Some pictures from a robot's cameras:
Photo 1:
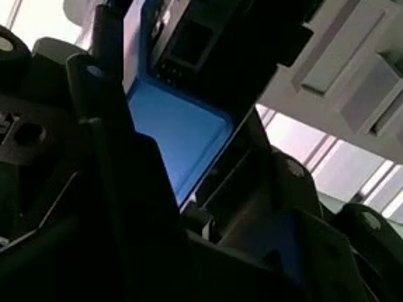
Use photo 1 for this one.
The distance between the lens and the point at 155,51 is 0.112 meters.
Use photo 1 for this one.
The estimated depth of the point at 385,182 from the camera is 0.335 meters.
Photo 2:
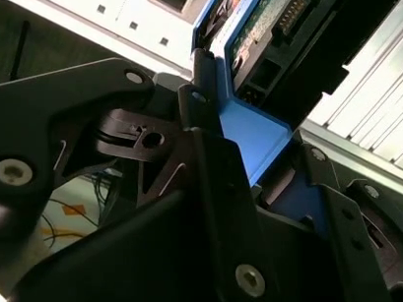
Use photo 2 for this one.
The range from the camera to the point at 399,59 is 0.456 meters.
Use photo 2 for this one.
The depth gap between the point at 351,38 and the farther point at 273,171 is 0.026 meters.
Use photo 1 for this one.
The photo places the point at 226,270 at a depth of 0.090 meters.
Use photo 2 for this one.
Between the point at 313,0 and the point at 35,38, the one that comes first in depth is the point at 313,0.
